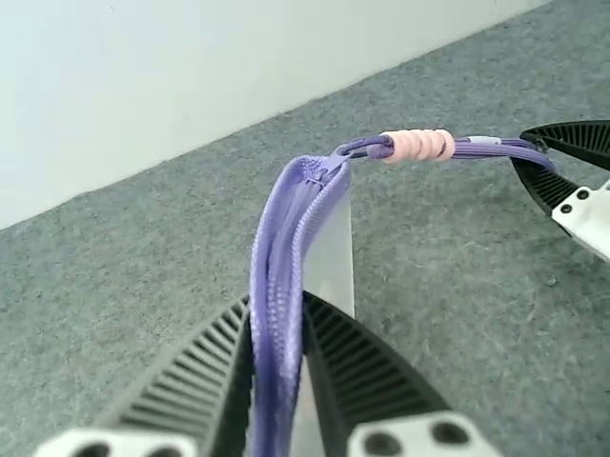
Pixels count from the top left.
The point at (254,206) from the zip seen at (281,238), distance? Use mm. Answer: 352 mm
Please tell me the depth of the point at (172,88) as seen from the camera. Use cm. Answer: 49.4 cm
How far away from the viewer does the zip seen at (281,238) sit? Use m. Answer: 0.132 m
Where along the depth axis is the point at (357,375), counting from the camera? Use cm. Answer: 9.3 cm
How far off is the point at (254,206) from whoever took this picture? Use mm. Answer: 479 mm
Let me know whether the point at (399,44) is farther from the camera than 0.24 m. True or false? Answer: True
